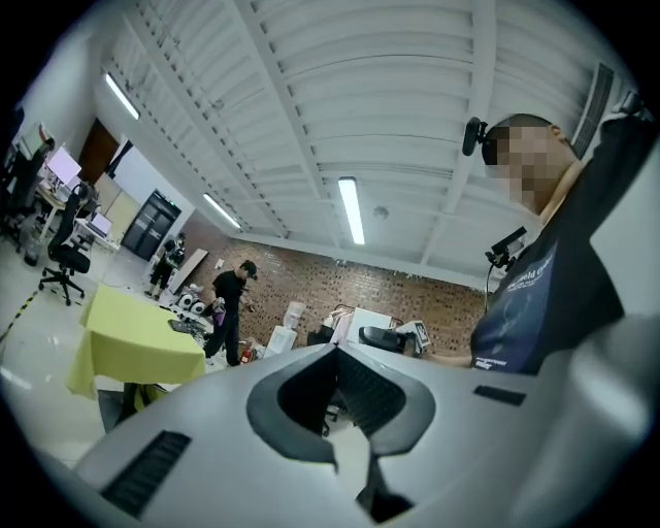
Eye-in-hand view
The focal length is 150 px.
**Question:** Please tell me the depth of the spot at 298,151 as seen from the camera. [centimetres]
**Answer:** 158.6 centimetres

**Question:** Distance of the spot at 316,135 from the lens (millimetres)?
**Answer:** 1542 millimetres

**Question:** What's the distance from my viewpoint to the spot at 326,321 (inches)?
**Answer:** 91.4 inches

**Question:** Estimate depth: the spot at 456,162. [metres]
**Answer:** 1.234 metres

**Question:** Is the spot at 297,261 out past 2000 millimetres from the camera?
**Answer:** yes

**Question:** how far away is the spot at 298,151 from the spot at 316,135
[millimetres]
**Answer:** 284 millimetres

